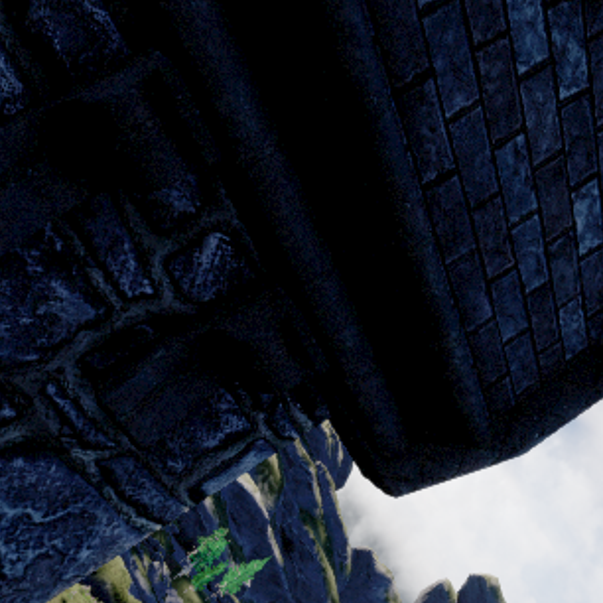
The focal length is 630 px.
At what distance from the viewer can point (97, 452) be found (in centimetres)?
278

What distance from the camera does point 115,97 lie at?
177 cm

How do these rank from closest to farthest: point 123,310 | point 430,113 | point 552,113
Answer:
point 430,113, point 552,113, point 123,310

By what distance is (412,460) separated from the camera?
2.96m

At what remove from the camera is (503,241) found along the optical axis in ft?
8.09

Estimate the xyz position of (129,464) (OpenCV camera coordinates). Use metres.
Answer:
(-0.77, 0.73, 2.88)

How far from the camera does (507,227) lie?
2438 mm

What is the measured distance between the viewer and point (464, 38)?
197 cm

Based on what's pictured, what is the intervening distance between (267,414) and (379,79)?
176cm

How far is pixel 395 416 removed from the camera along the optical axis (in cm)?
283

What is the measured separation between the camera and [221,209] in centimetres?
246

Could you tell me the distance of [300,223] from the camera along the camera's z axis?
7.02 feet

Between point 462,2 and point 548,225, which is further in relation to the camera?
point 548,225

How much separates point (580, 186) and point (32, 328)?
2.20 meters

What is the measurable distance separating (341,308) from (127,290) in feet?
2.74

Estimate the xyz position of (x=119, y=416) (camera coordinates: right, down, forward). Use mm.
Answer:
(-705, 446, 2500)

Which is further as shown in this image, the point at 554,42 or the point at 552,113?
the point at 552,113

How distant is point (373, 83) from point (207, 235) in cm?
94

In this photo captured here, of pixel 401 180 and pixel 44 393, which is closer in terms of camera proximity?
pixel 401 180

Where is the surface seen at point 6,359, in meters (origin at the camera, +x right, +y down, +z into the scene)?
(-1.10, 0.21, 2.41)

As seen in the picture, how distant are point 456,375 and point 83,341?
152cm

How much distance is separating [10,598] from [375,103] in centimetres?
273

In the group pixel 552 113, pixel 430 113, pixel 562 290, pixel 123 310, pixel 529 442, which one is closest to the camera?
pixel 430 113
